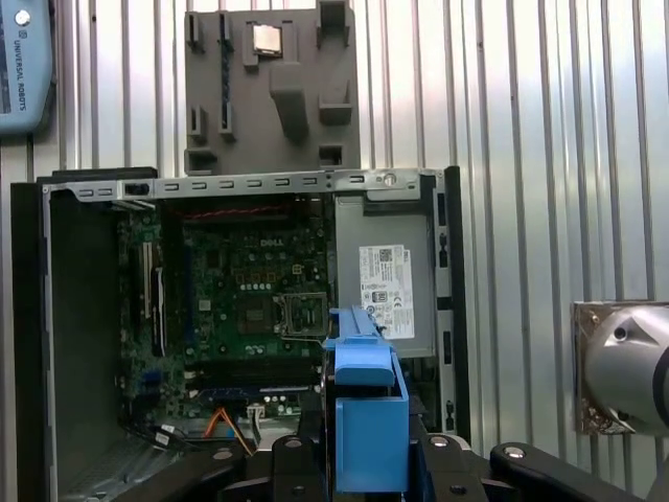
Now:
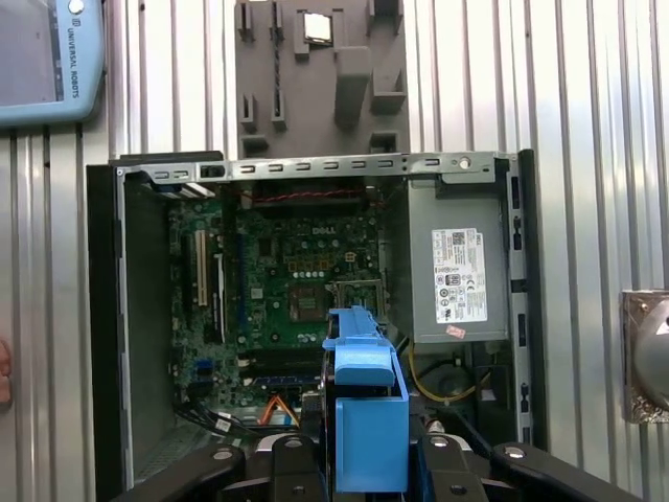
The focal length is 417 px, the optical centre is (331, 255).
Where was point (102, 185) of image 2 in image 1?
[26, 203]
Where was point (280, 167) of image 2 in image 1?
[204, 185]
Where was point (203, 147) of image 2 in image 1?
[153, 158]
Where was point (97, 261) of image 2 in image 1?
[22, 279]
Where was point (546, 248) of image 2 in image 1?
[497, 259]
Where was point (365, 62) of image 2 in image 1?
[295, 77]
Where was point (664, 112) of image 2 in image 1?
[615, 123]
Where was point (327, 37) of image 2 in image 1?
[277, 48]
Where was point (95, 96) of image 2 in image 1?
[44, 108]
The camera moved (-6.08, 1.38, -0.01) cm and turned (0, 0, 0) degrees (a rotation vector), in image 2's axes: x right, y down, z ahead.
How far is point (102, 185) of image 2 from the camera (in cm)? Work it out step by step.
Same point in image 1: (26, 203)
Lens distortion: small
Corrected for the turn = (26, 203) rotated by (0, 0, 0) degrees = (26, 203)
Parallax in x = 26 − 102 = -76 px
Pixels from centre = 26 − 331 = -305 px
Depth = (focal length × move right − pixels from centre × move ahead) / parallax = (417 × (-6.08) − (-305) × (-0.01)) / (-76) = (-2535.36 − 3.05) / (-76) = -2538.41 / (-76) = 33.4 cm
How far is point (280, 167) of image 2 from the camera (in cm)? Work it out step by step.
Same point in image 1: (204, 185)
Lens distortion: small
Corrected for the turn = (204, 185) rotated by (0, 0, 0) degrees = (204, 185)
Parallax in x = 204 − 280 = -76 px
Pixels from centre = 204 − 331 = -127 px
Depth = (focal length × move right − pixels from centre × move ahead) / parallax = (417 × (-6.08) − (-127) × (-0.01)) / (-76) = (-2535.36 − 1.27) / (-76) = -2536.63 / (-76) = 33.4 cm
